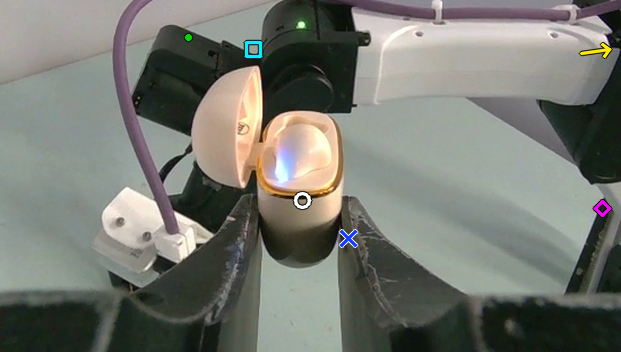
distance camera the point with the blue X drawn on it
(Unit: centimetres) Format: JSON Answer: {"answer_cm": 11.3}
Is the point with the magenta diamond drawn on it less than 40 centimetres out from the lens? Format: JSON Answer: {"answer": false}
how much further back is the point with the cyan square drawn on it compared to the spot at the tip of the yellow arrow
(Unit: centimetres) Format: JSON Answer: {"answer_cm": 51.1}
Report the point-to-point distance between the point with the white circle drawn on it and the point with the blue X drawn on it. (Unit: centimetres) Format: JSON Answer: {"answer_cm": 1.6}
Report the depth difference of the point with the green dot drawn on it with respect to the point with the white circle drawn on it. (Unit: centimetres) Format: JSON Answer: {"answer_cm": 22.3}
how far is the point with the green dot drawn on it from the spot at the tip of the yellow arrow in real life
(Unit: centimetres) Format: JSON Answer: {"answer_cm": 29.0}
